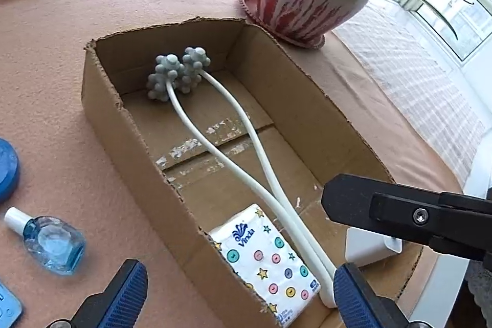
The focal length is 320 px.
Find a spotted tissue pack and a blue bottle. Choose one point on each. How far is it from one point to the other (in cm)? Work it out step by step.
Spotted tissue pack: pixel (252, 245), depth ≈ 18.4 cm
Blue bottle: pixel (53, 242), depth ≈ 15.5 cm
Offset across the image ≈ 11.4 cm
Depth offset = 18.4 − 15.5 = 2.9 cm
Straight-line distance = √(offset across the image² + depth offset²) = √(11.4² + 2.9²) = 11.8 cm
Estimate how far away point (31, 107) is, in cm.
20.4
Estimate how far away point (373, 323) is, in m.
0.075
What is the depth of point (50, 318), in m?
0.146
